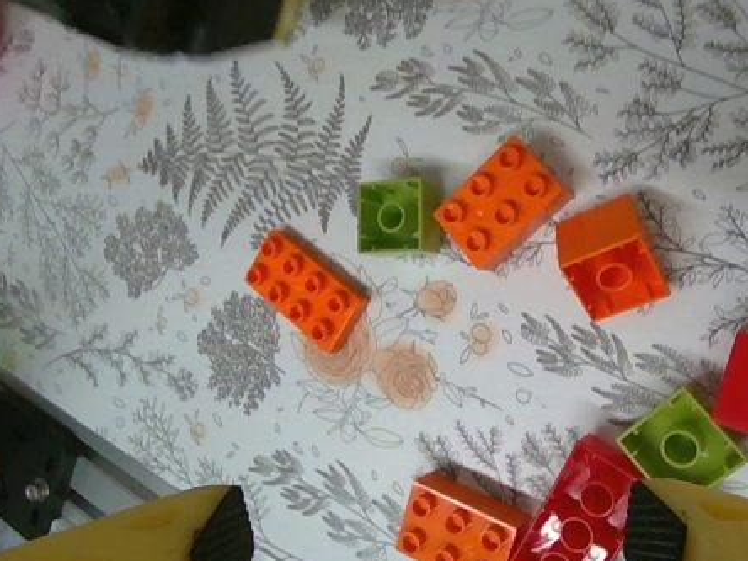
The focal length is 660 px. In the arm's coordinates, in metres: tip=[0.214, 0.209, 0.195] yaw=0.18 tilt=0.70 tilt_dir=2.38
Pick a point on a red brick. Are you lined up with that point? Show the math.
Red brick: pixel (578, 531)
Spot straight below the gripper: (643, 395)
Gap right in the image ≈ -0.022 m
Gap up in the image ≈ -0.049 m
Image right, in the arm's axes = (cos(yaw), sin(yaw)) = (cos(0.18), sin(0.18)) = (0.984, 0.179)
Image up, in the arm's axes = (-sin(yaw), cos(yaw)) = (-0.179, 0.984)
Move = gap right · image right + gap up · image up = -0.022 · (0.984, 0.179) + (-0.049) · (-0.179, 0.984) = (-0.013, -0.052) m
New position = tip + move = (0.214, 0.209) + (-0.013, -0.052) = (0.201, 0.157) m
Distance to move = √((-0.013)² + (-0.052)²) = 0.054 m
Lined up (within 0.02 m)? 0.054 ≥ 0.02, so no
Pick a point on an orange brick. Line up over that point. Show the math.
Orange brick: pixel (460, 534)
Spot straight below the gripper: (643, 395)
Gap right in the image ≈ -0.071 m
Gap up in the image ≈ -0.056 m
Image right, in the arm's axes = (cos(yaw), sin(yaw)) = (cos(0.18), sin(0.18)) = (0.984, 0.179)
Image up, in the arm's axes = (-sin(yaw), cos(yaw)) = (-0.179, 0.984)
Move = gap right · image right + gap up · image up = -0.071 · (0.984, 0.179) + (-0.056) · (-0.179, 0.984) = (-0.060, -0.068) m
New position = tip + move = (0.214, 0.209) + (-0.060, -0.068) = (0.154, 0.141) m
Distance to move = √((-0.060)² + (-0.068)²) = 0.091 m
Lined up already (within 0.02 m)? 0.091 ≥ 0.02, so no
